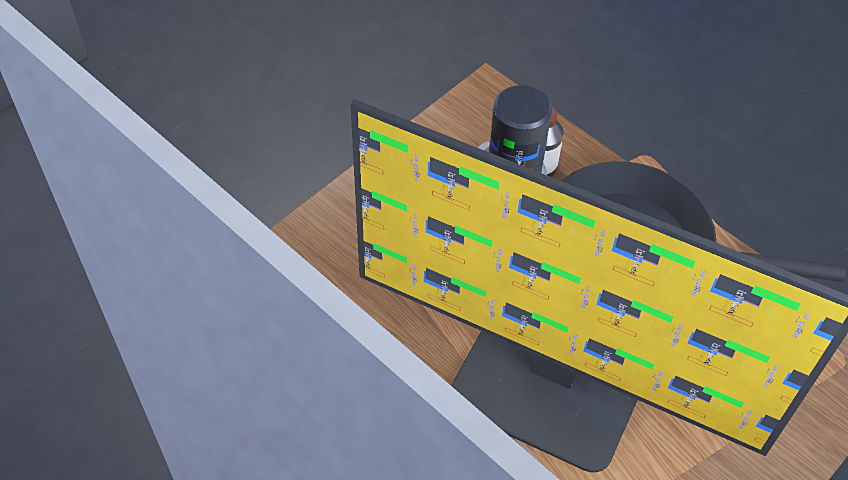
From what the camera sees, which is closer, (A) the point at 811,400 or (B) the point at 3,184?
(A) the point at 811,400

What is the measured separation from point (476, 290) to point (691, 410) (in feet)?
0.94

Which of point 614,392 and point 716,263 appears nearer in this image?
point 716,263

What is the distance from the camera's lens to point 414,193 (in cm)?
122.4

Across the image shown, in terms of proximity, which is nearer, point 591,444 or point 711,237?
point 591,444

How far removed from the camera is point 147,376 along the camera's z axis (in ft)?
4.74

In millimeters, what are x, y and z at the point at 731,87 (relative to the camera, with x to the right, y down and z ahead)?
(712, -353, 2566)

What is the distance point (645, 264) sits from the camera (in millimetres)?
1126

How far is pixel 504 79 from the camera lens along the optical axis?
1.73m

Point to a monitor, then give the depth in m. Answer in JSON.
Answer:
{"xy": [583, 298], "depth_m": 1.225}

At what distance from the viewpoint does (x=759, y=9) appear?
271.5 centimetres

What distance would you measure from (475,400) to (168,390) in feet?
1.27

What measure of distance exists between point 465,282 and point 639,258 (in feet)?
0.85

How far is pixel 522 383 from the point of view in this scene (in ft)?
4.65

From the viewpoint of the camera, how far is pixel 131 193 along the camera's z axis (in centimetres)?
96.8

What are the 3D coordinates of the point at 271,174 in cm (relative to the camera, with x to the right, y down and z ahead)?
(-32.9, -14.1, 239.5)

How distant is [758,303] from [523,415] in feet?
1.30

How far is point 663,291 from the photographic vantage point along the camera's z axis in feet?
3.76
